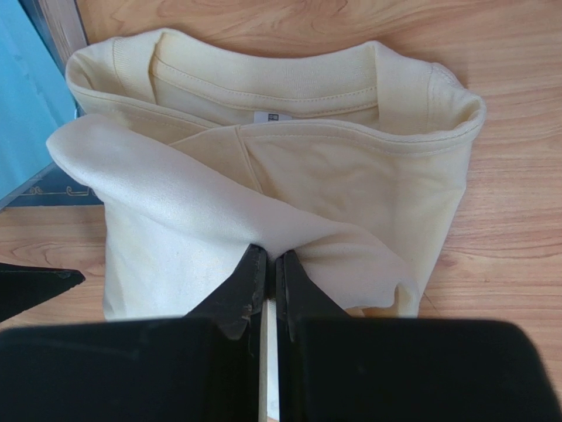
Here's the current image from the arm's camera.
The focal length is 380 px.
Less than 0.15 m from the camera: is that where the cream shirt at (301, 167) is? no
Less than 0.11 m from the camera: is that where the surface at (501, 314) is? no
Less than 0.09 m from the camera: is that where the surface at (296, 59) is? no
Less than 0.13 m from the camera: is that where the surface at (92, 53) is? no
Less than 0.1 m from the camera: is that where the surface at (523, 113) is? no
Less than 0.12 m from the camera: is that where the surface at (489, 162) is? no
